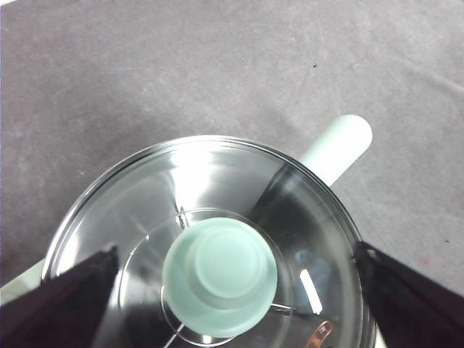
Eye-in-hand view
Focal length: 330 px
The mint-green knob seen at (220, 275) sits 11 mm from the gripper's fingertips.
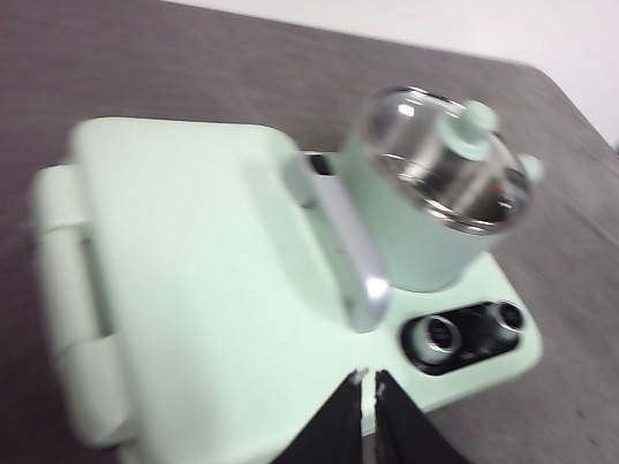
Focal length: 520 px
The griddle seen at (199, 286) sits 217 mm from the gripper's fingertips.
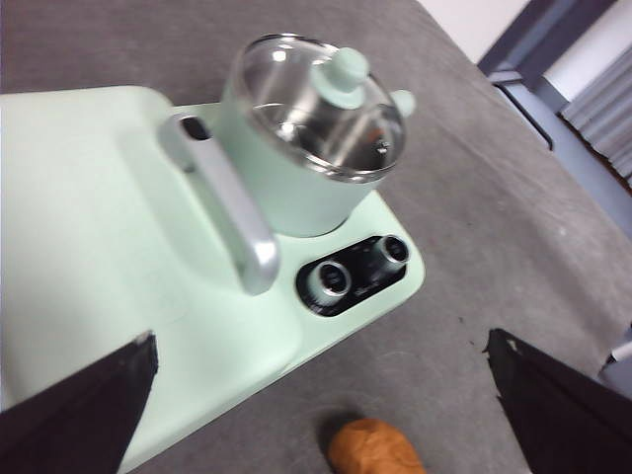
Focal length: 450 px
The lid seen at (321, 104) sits 276 mm from the gripper's fingertips.
